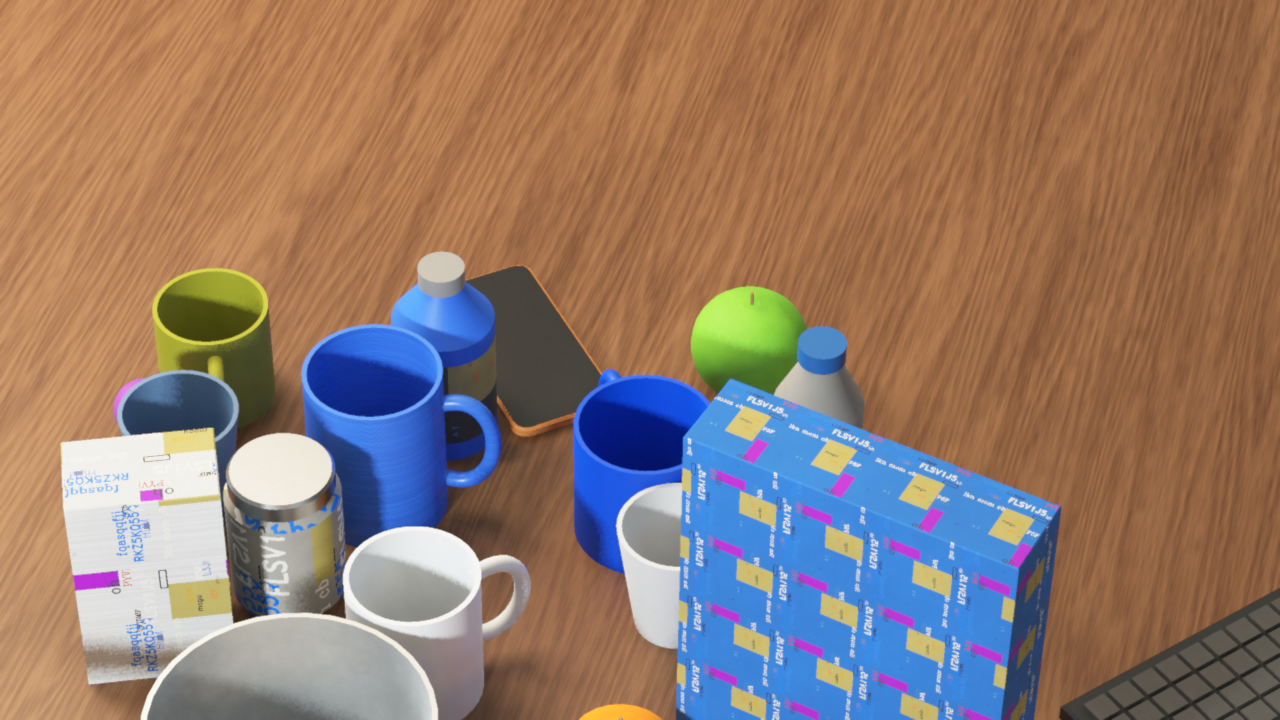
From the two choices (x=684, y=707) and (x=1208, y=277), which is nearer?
(x=684, y=707)

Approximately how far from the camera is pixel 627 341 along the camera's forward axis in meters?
2.37

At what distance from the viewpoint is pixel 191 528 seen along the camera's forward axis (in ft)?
6.75

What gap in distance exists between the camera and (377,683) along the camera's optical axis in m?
2.07

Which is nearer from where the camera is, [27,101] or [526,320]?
[526,320]

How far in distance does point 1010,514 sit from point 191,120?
2.944ft

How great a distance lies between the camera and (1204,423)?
2318mm

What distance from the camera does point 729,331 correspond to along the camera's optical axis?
228.2 cm

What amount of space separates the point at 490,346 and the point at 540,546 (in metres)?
0.13

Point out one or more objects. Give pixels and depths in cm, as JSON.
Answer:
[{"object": "phone", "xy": [534, 354], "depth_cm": 234.9}, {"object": "box", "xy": [145, 549], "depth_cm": 206.5}]

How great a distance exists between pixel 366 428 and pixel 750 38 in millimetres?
606

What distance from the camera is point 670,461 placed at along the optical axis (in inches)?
88.88

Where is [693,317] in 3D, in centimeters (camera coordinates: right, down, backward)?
(3.7, -2.9, -239.1)

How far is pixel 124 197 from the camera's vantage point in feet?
8.13

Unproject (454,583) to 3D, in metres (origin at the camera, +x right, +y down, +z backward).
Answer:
(-0.113, 0.137, -2.124)

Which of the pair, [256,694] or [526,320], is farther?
[526,320]

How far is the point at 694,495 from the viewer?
6.335ft

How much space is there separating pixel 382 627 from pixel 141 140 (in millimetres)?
608
